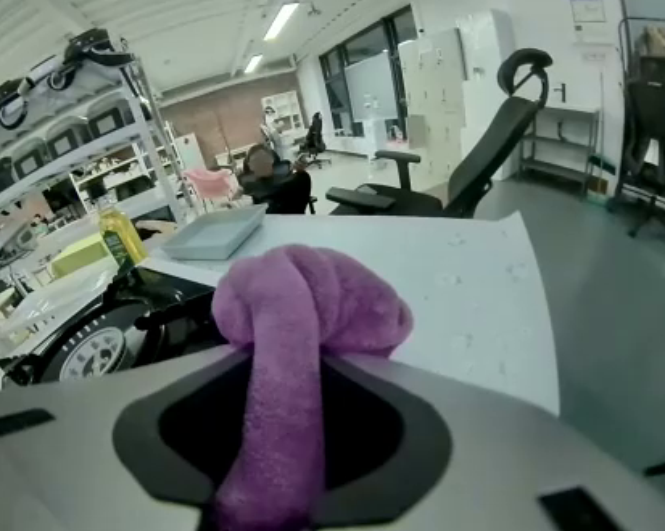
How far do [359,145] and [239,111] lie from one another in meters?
2.82

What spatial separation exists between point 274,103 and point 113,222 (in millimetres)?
5633

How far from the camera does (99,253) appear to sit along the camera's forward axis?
1.56 metres

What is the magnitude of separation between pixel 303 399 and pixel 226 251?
1.159 feet

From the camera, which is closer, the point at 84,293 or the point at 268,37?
the point at 84,293

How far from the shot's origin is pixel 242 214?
50.7cm

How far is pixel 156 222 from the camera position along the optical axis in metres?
0.49

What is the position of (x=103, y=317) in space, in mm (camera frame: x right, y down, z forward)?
(-216, 60, 174)

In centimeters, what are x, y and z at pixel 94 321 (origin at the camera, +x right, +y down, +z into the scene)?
(-22.5, 6.4, 16.9)

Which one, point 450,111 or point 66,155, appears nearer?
point 66,155

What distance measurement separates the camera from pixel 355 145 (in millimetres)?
4828

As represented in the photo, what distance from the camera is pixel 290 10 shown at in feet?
6.21

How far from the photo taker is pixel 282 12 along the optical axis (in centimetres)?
189.1

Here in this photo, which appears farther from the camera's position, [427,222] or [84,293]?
[84,293]

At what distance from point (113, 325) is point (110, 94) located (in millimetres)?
1546

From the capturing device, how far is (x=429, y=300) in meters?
0.25

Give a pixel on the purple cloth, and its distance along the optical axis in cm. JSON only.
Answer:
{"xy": [309, 296], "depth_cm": 9.6}

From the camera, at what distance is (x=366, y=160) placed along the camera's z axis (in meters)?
4.49
